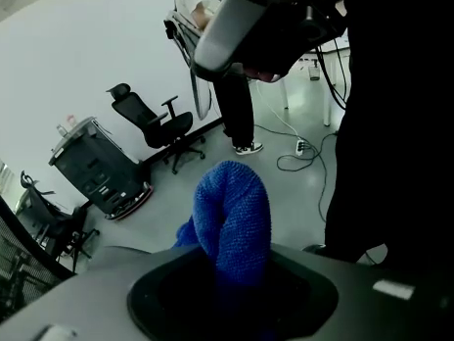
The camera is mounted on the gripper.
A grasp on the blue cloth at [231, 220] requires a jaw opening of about 2.2 inches.
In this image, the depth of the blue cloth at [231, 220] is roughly 3.4 inches.
